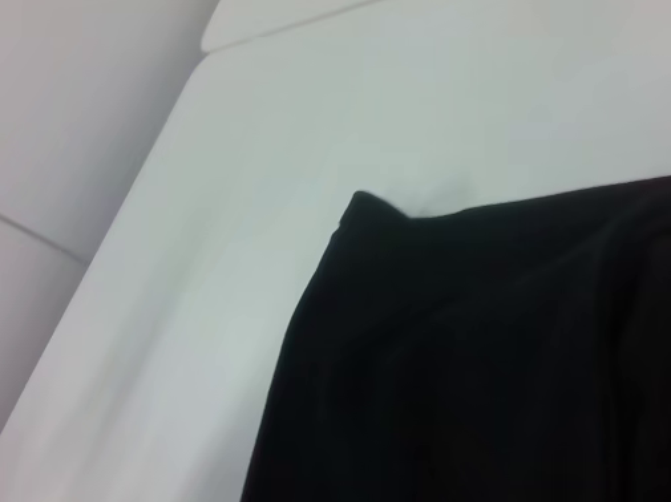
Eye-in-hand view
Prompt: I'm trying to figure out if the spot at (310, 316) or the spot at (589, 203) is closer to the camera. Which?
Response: For the spot at (310, 316) versus the spot at (589, 203), closer to the camera is the spot at (589, 203).

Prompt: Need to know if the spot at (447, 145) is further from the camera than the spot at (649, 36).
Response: Yes

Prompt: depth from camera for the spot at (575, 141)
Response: The z-distance from the camera to the spot at (575, 141) is 34.4 centimeters.

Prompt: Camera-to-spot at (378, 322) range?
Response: The distance between the camera and the spot at (378, 322) comes out to 35.7 centimeters.

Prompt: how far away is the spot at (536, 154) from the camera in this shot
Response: The photo places the spot at (536, 154) at a depth of 35.7 centimeters.

